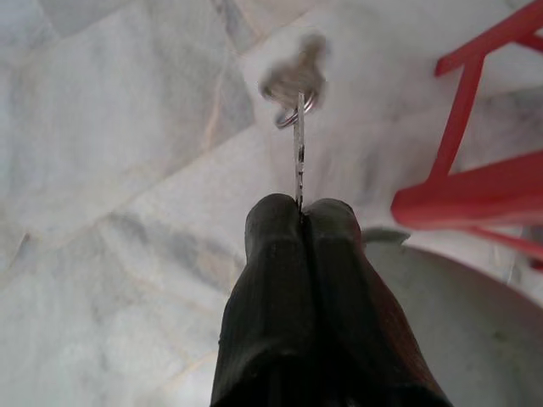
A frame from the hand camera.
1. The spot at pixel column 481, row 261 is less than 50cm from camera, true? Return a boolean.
false
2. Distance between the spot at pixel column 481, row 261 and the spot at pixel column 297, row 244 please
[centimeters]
68.0cm
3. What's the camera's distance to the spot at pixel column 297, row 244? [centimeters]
7.3cm
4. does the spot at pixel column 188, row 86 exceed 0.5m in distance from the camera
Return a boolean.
true
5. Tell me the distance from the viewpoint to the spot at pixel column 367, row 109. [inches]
25.2in
